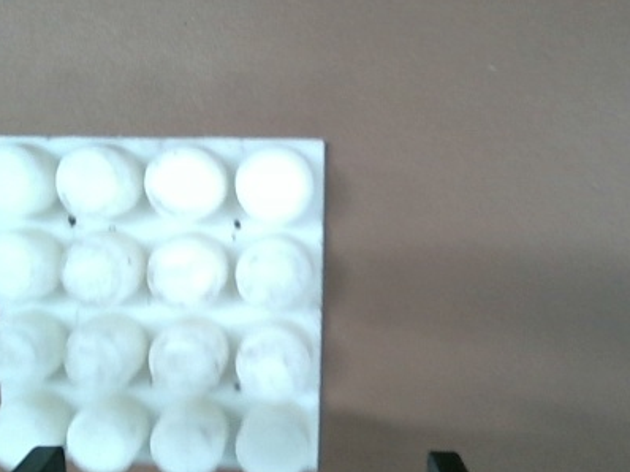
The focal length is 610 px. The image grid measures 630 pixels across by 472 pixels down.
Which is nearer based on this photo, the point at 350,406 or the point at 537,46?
the point at 537,46

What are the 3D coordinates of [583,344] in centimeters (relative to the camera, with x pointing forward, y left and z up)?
(23.2, -10.0, -4.1)

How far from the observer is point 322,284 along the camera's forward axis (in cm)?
23.1

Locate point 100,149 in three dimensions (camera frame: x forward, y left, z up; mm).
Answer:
(210, 74, 30)

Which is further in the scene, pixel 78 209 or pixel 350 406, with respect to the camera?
pixel 350 406

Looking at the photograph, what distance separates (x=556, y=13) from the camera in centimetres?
21.7

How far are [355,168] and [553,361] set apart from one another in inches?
4.10

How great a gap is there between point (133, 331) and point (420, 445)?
4.70 inches

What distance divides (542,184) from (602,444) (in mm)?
103

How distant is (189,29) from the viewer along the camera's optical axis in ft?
0.732

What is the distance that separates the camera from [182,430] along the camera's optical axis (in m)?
0.225

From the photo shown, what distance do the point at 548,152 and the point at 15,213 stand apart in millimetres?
193

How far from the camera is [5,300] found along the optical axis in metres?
0.219

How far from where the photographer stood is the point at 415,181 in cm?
22.7

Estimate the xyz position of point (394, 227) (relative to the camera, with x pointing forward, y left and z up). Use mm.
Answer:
(230, -30, 3)

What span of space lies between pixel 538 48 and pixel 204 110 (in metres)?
0.122

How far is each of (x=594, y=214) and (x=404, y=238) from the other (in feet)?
0.226

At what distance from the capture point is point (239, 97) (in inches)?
8.89

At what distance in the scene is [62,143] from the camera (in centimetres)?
22.5

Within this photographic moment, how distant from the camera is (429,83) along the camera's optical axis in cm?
22.2

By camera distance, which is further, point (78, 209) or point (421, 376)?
point (421, 376)
